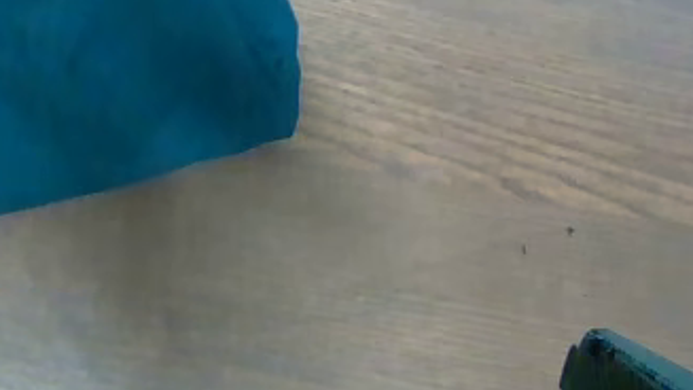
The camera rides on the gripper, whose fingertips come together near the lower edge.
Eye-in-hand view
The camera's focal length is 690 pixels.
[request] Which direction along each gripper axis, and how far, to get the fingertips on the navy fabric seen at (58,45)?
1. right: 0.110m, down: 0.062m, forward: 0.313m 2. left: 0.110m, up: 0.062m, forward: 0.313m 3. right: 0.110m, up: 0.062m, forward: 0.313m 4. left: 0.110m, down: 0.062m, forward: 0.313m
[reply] 4
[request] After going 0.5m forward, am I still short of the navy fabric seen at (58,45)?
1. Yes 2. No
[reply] 2
